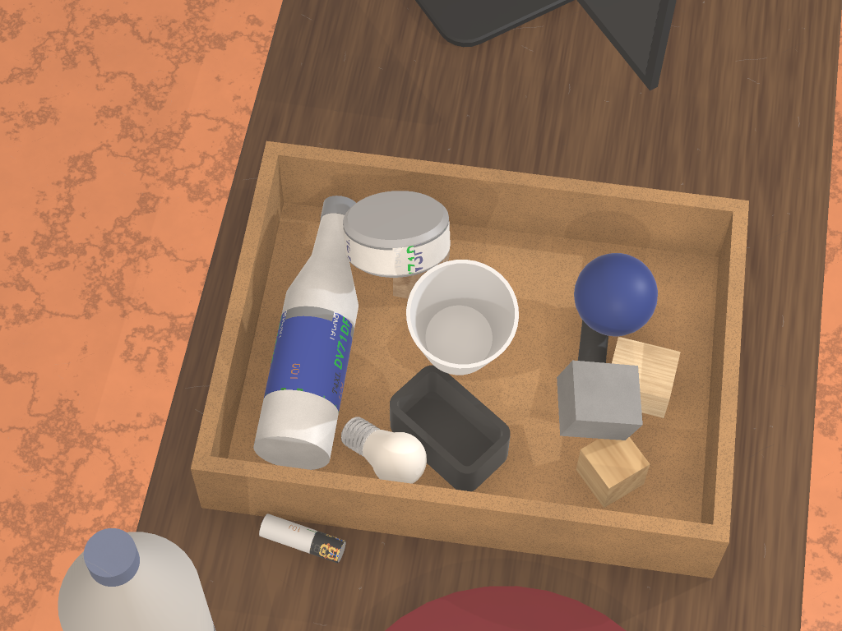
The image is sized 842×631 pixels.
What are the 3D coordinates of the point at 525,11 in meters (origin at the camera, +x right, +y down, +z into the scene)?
(0.096, -0.281, 1.537)

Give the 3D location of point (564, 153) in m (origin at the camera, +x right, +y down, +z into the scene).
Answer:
(0.127, -0.143, 1.472)

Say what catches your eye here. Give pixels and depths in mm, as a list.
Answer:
- block (650, 372): 1324 mm
- bottle (311, 352): 1302 mm

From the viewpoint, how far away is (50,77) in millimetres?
2538

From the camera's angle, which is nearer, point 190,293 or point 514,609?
point 514,609

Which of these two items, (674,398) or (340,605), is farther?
(674,398)

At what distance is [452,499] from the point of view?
123.0cm

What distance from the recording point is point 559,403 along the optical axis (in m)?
1.286

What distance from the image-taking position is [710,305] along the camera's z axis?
139.5cm

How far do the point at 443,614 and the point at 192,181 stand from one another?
132.2 cm

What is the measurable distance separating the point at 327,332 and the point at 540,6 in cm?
41.7

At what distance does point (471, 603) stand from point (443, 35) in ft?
1.803

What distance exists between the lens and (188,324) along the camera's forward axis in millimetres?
2332

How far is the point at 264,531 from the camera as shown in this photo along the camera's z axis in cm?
128.1

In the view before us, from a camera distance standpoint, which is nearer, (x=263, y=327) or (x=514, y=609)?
(x=514, y=609)

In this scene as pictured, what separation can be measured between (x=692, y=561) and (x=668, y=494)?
7.1 cm

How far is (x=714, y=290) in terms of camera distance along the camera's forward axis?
140.2 centimetres

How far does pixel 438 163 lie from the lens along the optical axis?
1.375m
